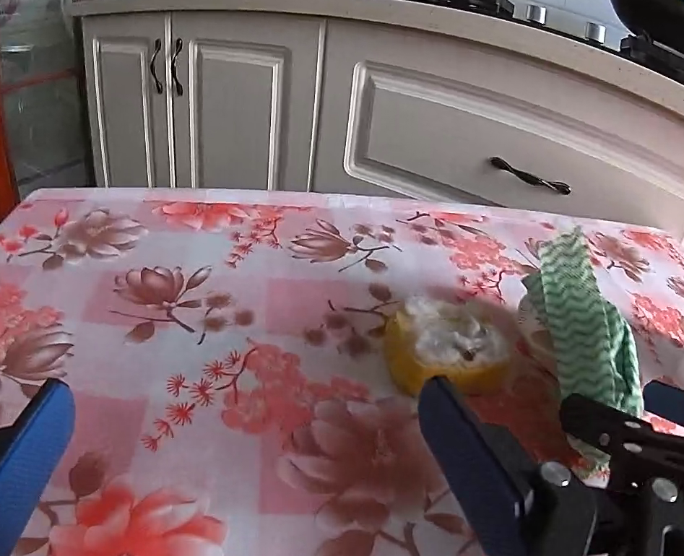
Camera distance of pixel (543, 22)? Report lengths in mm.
about 560 millimetres

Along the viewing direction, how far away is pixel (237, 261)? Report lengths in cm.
about 31.2 centimetres

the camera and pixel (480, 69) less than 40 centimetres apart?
no

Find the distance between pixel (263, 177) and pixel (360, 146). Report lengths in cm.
about 23.4 centimetres

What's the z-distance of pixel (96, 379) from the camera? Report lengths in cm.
about 20.2 centimetres

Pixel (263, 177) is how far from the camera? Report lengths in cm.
about 86.9 centimetres

